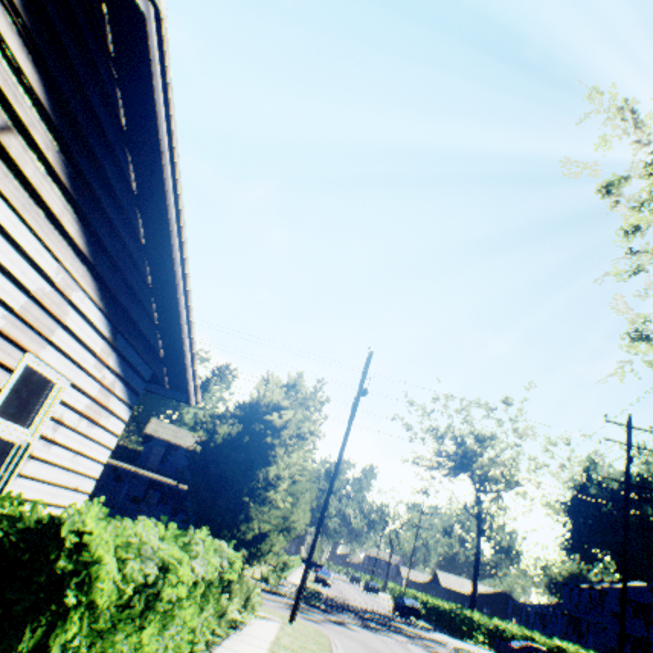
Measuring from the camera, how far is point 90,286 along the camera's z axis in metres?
6.10

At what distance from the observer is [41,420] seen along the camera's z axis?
6011 millimetres

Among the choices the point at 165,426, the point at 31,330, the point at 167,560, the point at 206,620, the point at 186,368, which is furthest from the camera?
the point at 165,426

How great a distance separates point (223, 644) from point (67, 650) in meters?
9.14

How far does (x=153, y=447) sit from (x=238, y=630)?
35622mm

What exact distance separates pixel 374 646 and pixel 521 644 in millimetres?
23584

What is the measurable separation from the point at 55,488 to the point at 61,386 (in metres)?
1.58

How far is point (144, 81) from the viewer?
209 inches

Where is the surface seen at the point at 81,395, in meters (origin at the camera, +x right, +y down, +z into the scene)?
(-3.22, 0.90, 6.66)

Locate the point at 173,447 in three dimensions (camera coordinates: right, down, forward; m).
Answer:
(-14.61, 11.54, 48.10)

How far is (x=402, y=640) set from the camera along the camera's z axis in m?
27.3

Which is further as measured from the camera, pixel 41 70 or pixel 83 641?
pixel 83 641

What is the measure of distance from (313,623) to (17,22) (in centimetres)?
2415

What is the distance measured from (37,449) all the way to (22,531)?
343 cm

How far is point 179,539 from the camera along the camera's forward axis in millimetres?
7100

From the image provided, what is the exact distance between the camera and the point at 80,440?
6.98 metres

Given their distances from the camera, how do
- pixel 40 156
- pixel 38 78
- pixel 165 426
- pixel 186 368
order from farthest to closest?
1. pixel 165 426
2. pixel 186 368
3. pixel 40 156
4. pixel 38 78

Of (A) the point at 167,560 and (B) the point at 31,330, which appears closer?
(B) the point at 31,330

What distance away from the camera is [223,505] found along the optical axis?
38.3 ft

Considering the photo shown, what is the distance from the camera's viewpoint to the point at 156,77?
16.9ft

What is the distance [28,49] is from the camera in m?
4.20

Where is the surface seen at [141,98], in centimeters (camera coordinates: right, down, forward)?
(-205, -255, 546)

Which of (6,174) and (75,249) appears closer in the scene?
(6,174)
